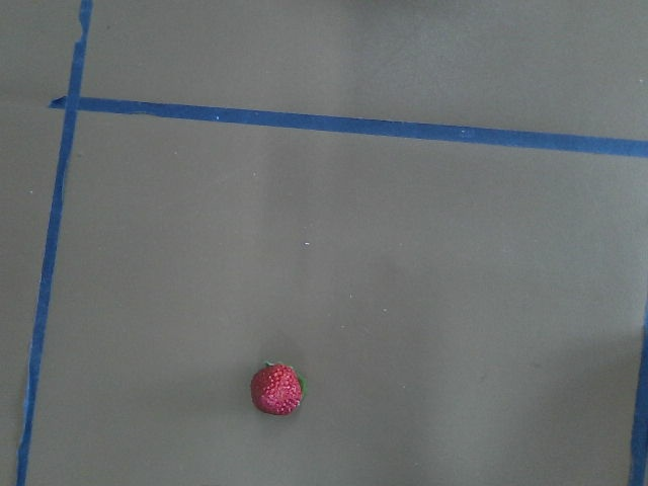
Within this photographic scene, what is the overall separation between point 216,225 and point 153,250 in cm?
4.9

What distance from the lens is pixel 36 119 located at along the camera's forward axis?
1.138 ft

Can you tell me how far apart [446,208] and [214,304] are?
167mm

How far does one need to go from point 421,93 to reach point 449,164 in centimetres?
5.0

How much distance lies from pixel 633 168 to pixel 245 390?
0.281m

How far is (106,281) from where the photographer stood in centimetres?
33.3

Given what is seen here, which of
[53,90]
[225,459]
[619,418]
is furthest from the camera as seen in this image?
[53,90]

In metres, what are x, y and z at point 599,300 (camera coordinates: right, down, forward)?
(0.165, 0.035, 0.282)

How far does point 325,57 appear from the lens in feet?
1.030

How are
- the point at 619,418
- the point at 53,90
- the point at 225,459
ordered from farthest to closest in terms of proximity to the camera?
1. the point at 53,90
2. the point at 225,459
3. the point at 619,418

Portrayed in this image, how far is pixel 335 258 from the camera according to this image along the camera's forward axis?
308 mm

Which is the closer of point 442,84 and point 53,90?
point 442,84

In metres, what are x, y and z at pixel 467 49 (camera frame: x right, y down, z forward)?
(0.091, -0.123, 0.299)

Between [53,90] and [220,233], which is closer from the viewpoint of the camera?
[220,233]

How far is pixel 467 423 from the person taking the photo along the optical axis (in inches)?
11.46

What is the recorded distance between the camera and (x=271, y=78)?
31.9 cm

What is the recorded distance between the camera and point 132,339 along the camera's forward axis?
0.328 m

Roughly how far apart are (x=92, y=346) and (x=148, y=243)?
8.4 cm

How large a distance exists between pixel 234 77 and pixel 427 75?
131mm

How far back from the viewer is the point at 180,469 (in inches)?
12.56

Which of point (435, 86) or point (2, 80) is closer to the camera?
point (435, 86)

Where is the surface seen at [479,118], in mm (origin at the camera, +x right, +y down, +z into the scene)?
(98, -78, 297)

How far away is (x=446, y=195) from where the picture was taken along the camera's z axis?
29.8 centimetres
